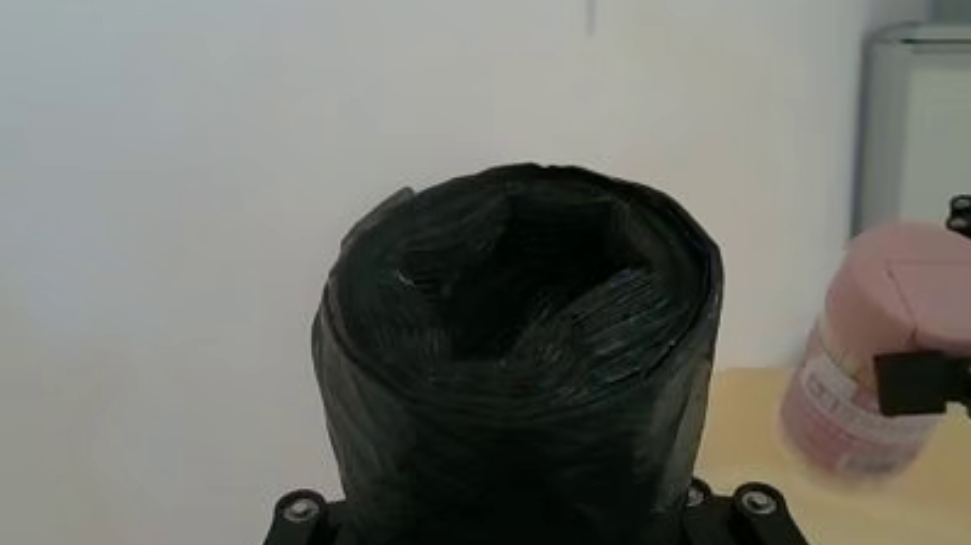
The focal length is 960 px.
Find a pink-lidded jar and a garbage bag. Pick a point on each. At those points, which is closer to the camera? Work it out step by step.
Pink-lidded jar: at (913, 290), depth ≈ 26.4 cm
Garbage bag: at (485, 534), depth ≈ 10.8 cm
Depths: 10.8 < 26.4
Closer to the camera: garbage bag
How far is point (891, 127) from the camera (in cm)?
84.0
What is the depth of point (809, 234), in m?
0.76
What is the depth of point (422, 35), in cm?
35.5
